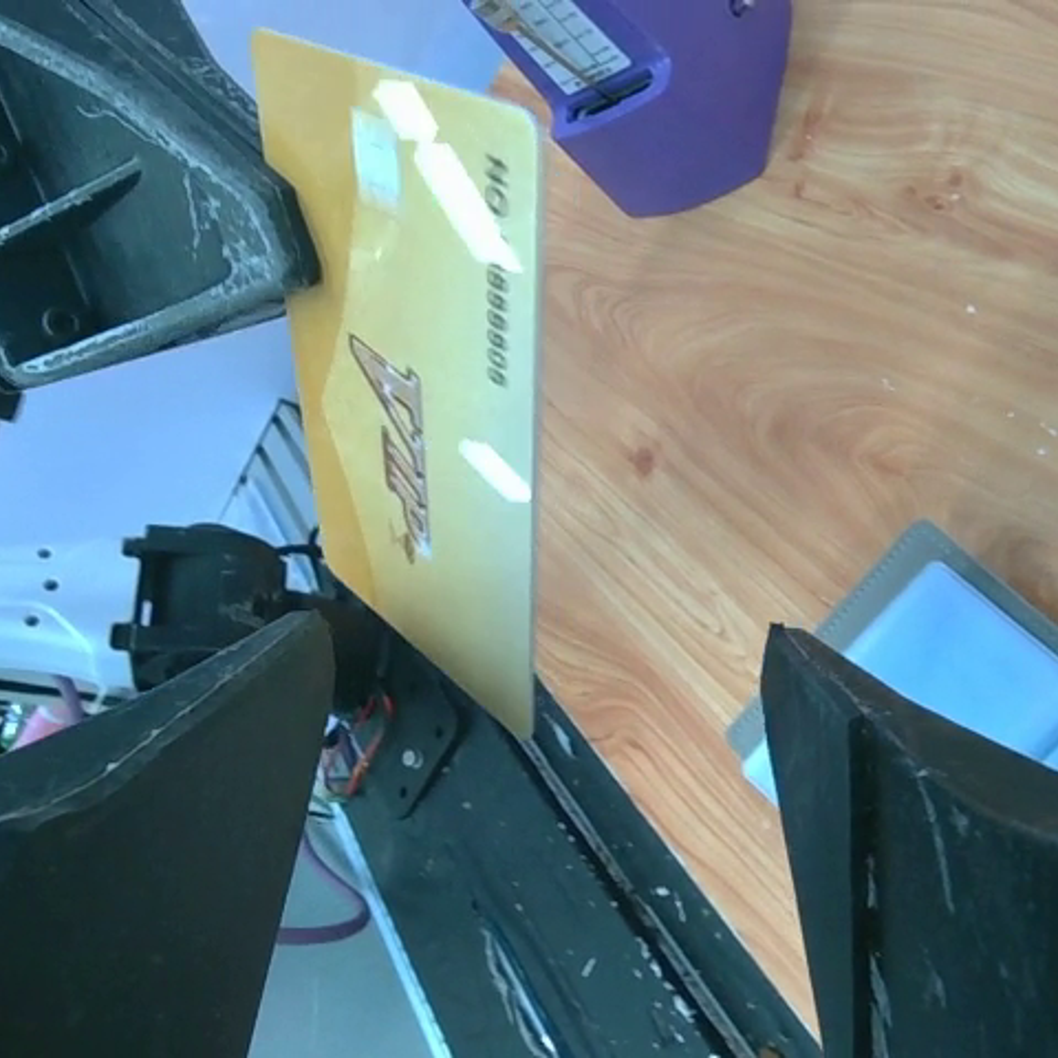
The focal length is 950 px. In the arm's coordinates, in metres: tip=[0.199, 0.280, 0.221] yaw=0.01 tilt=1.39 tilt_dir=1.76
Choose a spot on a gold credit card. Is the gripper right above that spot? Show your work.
Gold credit card: at (406, 155)
Spot straight below the gripper: (543, 638)
Gap right in the image: about 0.038 m (as if seen from straight overhead; perspective puts the point's pixel left of the landing spot)
Gap up in the image: about 0.034 m
Image right, in the arm's axes = (cos(yaw), sin(yaw)) = (cos(0.01), sin(0.01)) = (1.000, 0.010)
Image up, in the arm's axes = (-sin(yaw), cos(yaw)) = (-0.010, 1.000)
Move = gap right * image right + gap up * image up = 0.038 * (1.000, 0.010) + 0.034 * (-0.010, 1.000) = (0.038, 0.034) m
New position = tip + move = (0.199, 0.280) + (0.038, 0.034) = (0.237, 0.314) m
Distance to move = sqrt(0.038^2 + 0.034^2) = 0.051 m
Lined up (within 0.02 m)? 0.051 >= 0.02, so no
